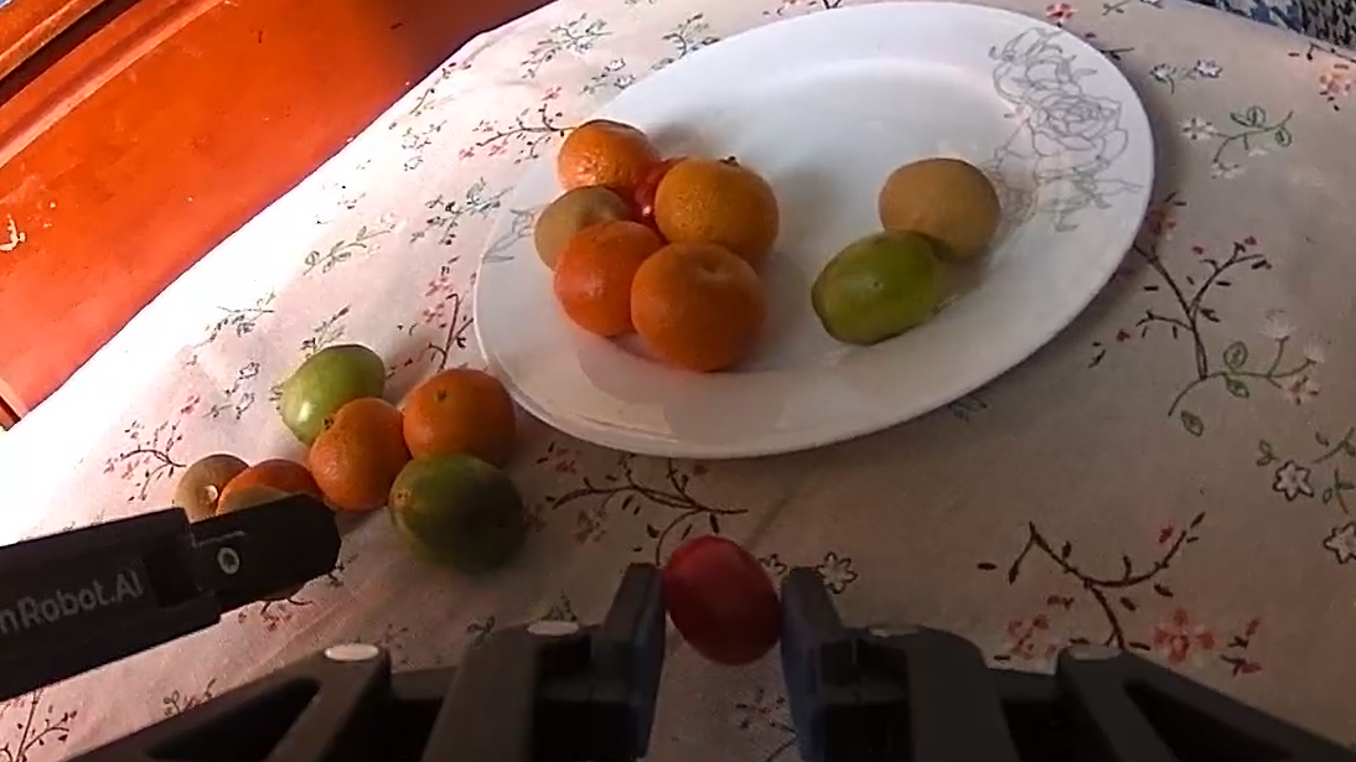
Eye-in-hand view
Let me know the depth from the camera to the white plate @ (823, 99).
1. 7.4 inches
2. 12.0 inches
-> 2
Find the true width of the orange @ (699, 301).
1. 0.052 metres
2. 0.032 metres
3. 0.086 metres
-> 2
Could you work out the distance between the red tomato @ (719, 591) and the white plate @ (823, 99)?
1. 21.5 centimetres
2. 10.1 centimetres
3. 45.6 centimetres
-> 1
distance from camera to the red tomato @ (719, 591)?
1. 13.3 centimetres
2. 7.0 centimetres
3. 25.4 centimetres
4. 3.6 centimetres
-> 1
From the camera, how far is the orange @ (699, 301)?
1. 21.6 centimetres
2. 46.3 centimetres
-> 1
